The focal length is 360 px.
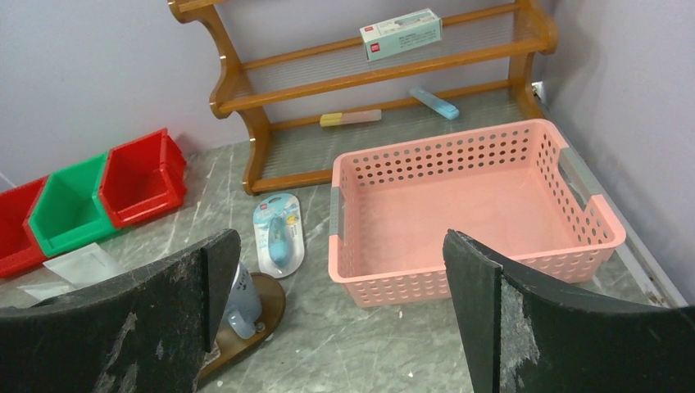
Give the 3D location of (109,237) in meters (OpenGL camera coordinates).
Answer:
(-0.442, -0.078, -0.637)

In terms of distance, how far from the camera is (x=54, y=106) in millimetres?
692

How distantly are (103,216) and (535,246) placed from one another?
673 mm

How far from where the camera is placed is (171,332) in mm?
95

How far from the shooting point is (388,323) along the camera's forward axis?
1.358 feet

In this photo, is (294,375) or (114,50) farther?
(114,50)

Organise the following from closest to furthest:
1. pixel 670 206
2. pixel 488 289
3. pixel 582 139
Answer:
pixel 488 289 → pixel 670 206 → pixel 582 139

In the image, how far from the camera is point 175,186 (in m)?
0.628

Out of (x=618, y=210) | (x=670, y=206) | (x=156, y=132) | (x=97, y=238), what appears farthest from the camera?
(x=156, y=132)

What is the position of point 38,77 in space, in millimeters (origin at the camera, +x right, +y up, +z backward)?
(-584, 217, -650)

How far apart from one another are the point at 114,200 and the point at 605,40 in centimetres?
79.8

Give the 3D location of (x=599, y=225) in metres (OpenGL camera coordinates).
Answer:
(0.253, -0.032, -0.363)

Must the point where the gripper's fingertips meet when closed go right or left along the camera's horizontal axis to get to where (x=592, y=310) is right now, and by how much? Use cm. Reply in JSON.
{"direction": "right", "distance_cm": 4.7}

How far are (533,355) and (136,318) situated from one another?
8.8 cm

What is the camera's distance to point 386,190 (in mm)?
551

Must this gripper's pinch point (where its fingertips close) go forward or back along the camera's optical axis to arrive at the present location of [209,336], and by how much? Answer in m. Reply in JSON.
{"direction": "back", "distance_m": 0.030}

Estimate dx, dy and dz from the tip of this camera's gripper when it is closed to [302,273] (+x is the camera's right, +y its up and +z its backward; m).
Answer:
(-0.065, -0.090, -0.341)

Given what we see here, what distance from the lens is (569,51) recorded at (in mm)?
549

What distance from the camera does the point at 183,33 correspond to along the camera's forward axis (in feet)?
1.962

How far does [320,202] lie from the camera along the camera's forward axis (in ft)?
1.880

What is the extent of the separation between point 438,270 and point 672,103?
11.95 inches

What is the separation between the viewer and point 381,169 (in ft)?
1.729

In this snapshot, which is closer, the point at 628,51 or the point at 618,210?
the point at 628,51

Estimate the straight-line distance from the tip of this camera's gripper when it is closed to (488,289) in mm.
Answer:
67

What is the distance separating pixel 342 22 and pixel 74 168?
1.911ft

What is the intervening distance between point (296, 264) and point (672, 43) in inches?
19.47

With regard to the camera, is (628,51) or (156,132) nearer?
(628,51)
